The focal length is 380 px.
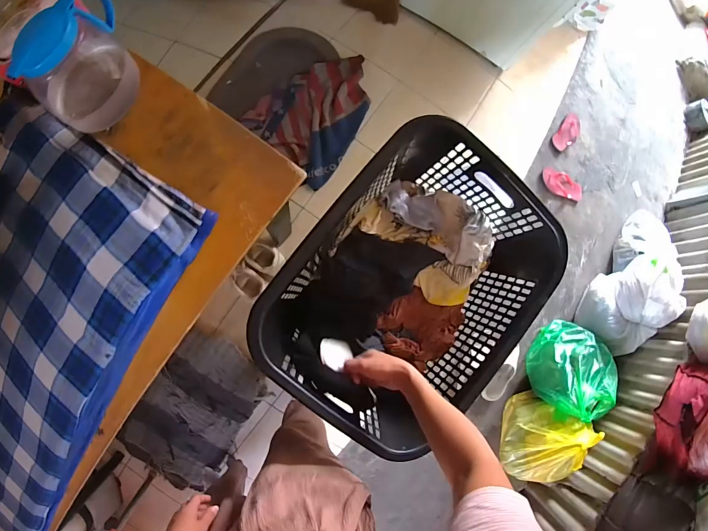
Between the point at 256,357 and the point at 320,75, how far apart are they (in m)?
1.017

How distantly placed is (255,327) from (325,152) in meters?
0.785

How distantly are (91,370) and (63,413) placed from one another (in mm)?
96

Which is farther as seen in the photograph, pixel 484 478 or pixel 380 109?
pixel 380 109

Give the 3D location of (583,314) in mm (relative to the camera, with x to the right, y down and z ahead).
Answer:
(887, 187, 1261)

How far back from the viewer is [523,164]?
131.6 cm

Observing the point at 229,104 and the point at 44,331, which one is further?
the point at 229,104

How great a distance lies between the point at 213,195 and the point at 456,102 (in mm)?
1121

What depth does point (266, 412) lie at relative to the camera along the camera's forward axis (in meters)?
1.164

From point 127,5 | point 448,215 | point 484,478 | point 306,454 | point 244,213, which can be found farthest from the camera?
point 127,5

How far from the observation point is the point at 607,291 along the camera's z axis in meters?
1.187

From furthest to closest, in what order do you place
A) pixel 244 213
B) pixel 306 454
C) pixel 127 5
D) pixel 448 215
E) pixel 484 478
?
pixel 127 5 → pixel 448 215 → pixel 306 454 → pixel 244 213 → pixel 484 478

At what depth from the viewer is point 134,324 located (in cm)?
43.4

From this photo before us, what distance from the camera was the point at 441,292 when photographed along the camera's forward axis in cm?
79.7

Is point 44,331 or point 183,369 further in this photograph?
point 183,369

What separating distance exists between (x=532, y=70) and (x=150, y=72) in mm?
1581

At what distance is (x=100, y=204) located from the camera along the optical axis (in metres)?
0.423

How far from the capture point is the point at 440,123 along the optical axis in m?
0.599

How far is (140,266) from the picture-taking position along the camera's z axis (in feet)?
1.411

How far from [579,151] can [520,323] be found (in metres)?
1.124

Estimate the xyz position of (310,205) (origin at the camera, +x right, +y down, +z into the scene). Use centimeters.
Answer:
(-13.6, -18.9, 119.3)

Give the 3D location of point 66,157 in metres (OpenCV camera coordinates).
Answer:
(-0.407, -0.155, 0.413)

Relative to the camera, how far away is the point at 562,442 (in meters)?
1.028
